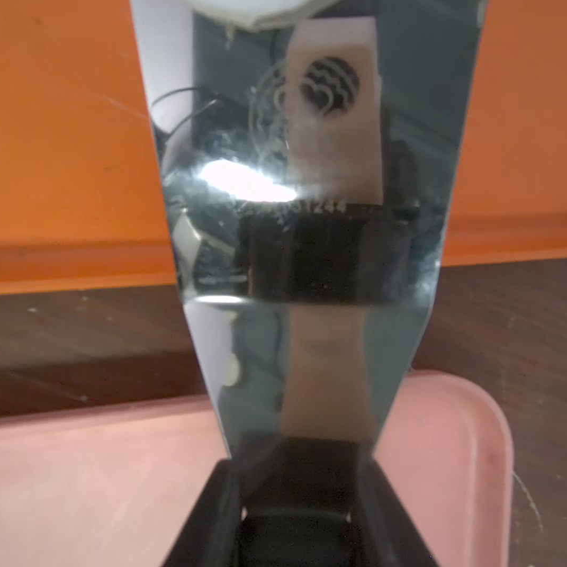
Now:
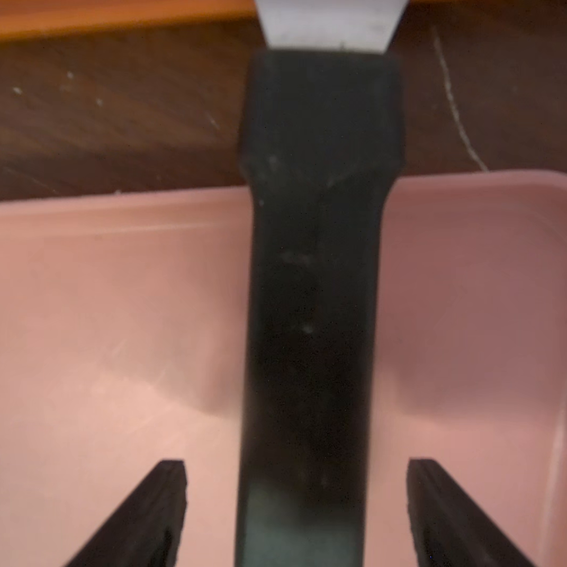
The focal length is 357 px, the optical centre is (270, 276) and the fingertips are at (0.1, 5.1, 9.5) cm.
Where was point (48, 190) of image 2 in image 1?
[53, 391]
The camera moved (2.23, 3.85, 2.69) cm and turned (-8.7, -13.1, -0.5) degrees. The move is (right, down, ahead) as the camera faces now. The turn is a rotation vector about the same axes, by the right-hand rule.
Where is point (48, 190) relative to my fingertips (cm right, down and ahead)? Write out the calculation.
Match in image 1: (53, 391)
Lens distortion: small, but non-square pixels can throw off triangulation
Depth: about 10.3 cm
Right of the camera: about -6.5 cm
Down from the camera: about -2.3 cm
Offset = (right, down, depth) - fingertips = (-6.5, -2.3, 10.3) - (0.1, 5.1, 9.5) = (-6.6, -7.4, 0.8) cm
Between the fingers? no
